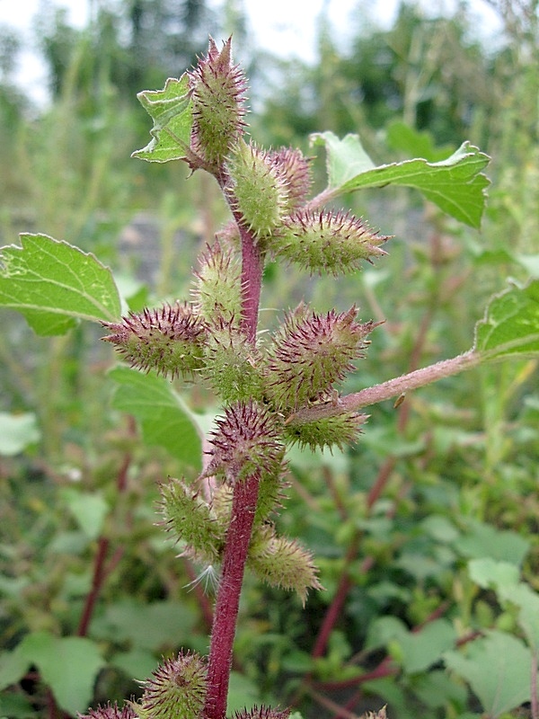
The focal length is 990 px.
Looking at the picture, what's the actual width of the side branch @ x=385, y=389 in cm? Tell me briefly.
Probably around 0.3cm.
From the image, estimate how long the spiny bur @ x=217, y=106 really is. Measure in cm. Tell me briefly.
Roughly 2.3cm.
What is the direct line distance between the green leaf @ x=415, y=173 and the spiny bur @ x=217, y=106 in cm? Answer in a sentence.
That's roughly 4.3cm.
